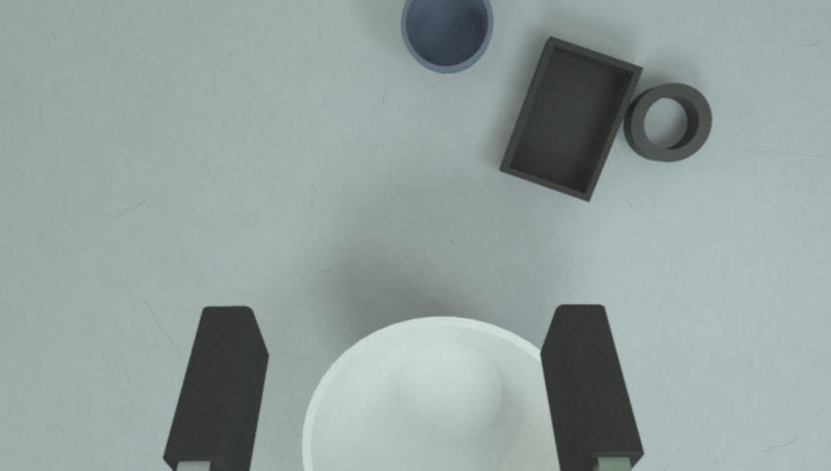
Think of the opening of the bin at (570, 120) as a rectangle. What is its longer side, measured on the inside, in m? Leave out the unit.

0.076

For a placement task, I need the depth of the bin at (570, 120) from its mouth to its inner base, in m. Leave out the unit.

0.019

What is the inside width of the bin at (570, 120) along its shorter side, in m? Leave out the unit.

0.050

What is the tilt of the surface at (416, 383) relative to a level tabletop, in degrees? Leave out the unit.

0

